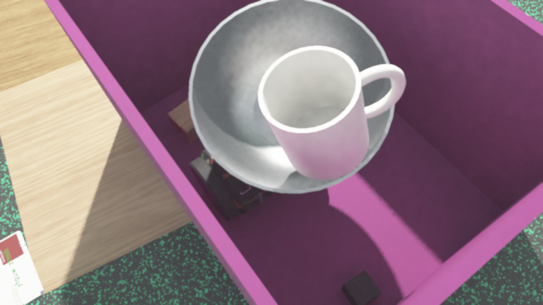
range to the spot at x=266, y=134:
0.444 m
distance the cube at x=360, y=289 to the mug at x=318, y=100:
0.194 m
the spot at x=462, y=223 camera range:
0.483 m
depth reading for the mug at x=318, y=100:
0.393 m
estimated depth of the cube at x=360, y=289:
0.427 m
